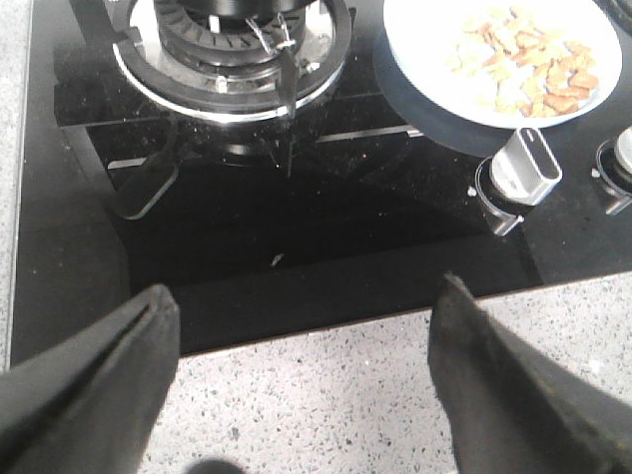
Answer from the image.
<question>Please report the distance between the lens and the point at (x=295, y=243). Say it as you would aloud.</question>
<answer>three hundred three millimetres</answer>
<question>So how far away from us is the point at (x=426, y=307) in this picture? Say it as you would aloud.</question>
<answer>two hundred ninety-three millimetres</answer>
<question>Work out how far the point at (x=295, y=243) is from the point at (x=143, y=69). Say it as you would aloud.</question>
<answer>one hundred sixty-five millimetres</answer>
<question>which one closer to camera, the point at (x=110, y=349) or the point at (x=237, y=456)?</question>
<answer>the point at (x=110, y=349)</answer>
